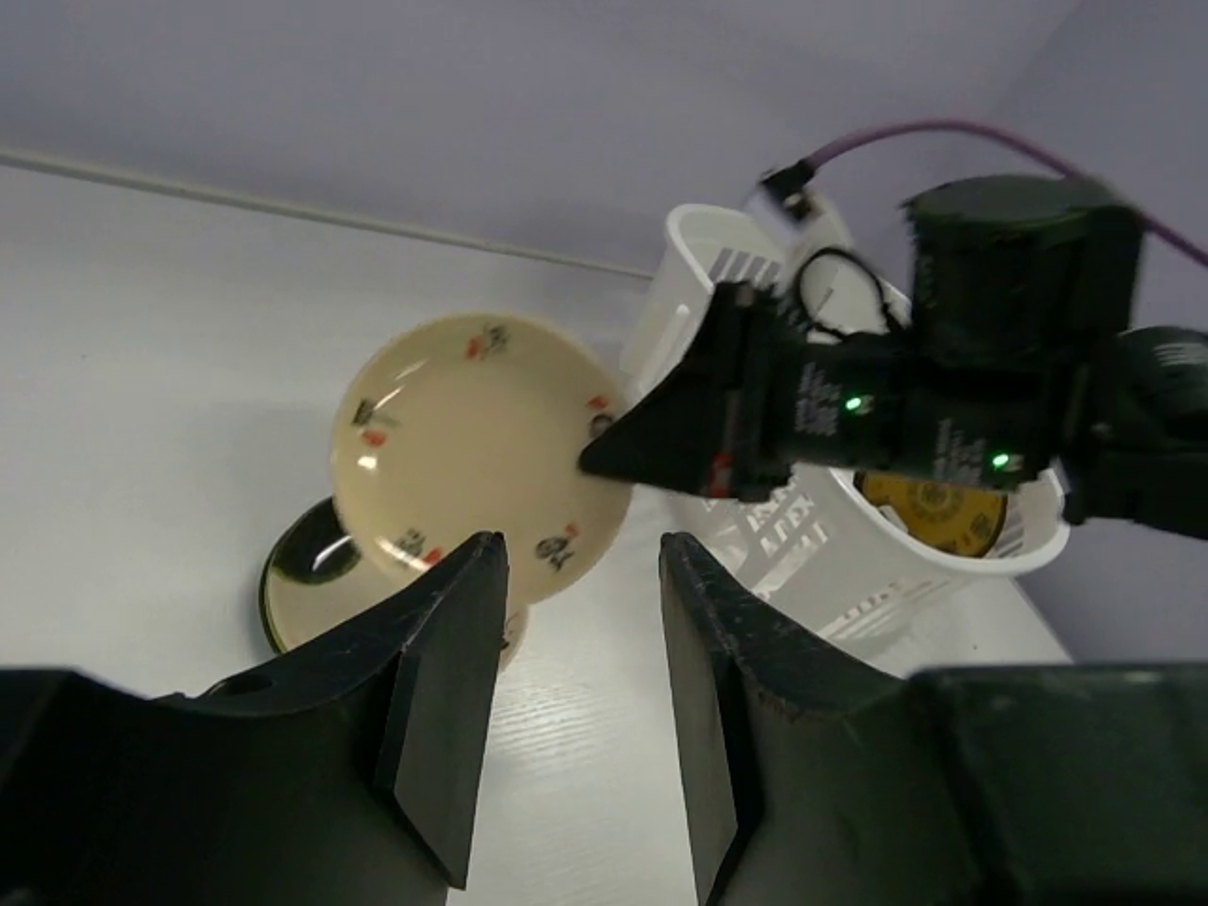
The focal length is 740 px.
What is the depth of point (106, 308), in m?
0.493
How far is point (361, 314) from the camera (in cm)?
60.5
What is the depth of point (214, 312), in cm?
53.4
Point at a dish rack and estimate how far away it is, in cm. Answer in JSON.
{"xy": [816, 548], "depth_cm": 50.0}
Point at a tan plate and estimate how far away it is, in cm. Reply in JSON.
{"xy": [467, 419], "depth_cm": 37.9}
